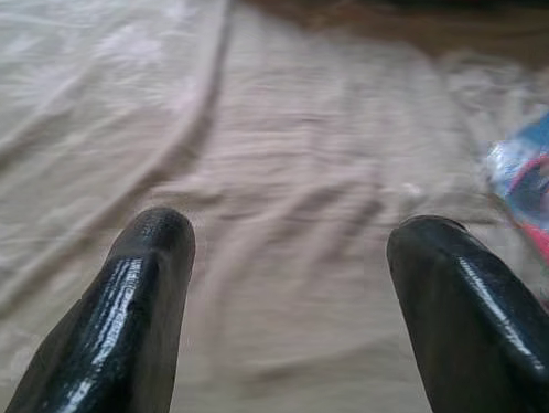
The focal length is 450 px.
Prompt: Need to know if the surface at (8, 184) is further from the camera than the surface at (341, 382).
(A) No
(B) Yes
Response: B

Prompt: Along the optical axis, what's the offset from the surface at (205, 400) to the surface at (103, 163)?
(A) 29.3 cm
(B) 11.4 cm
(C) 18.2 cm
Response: B

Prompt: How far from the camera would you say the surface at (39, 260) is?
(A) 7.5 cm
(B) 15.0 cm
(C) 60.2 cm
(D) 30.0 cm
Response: D

